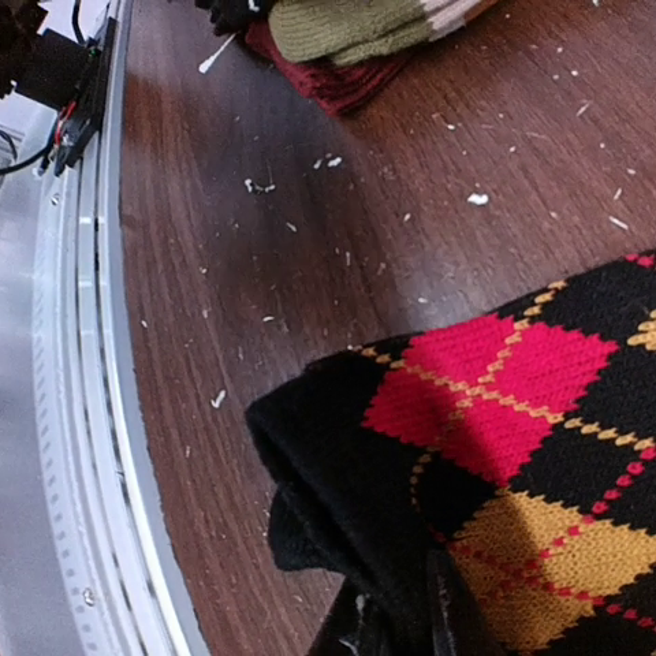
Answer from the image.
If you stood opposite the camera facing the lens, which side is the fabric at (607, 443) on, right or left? left
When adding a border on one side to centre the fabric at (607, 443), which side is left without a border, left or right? left
